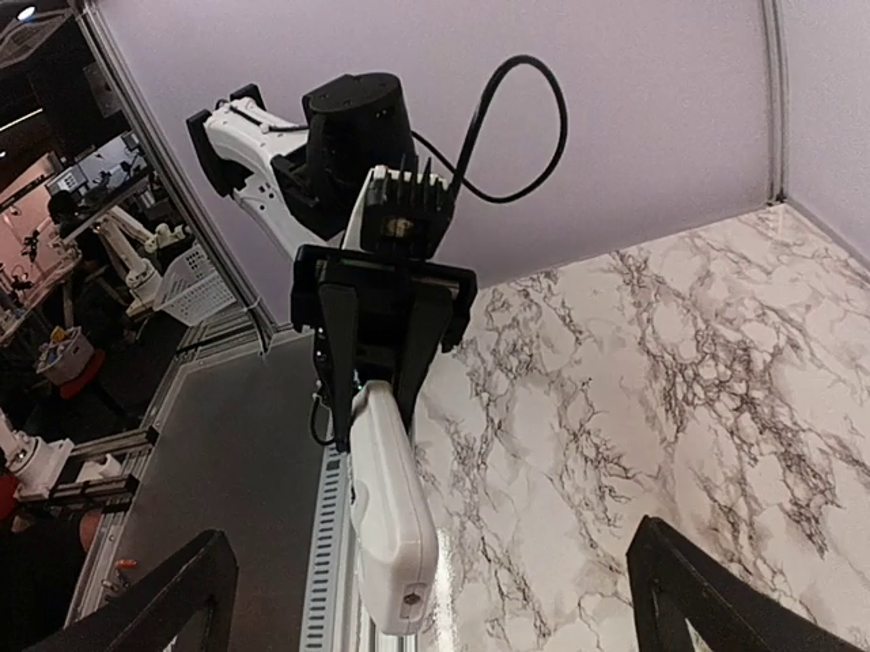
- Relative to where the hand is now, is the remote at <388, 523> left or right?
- Left
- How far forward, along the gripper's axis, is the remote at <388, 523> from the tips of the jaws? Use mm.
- Around 31 millimeters
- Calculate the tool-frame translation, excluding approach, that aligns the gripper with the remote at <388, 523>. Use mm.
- 13 millimeters to the left and 27 millimeters down
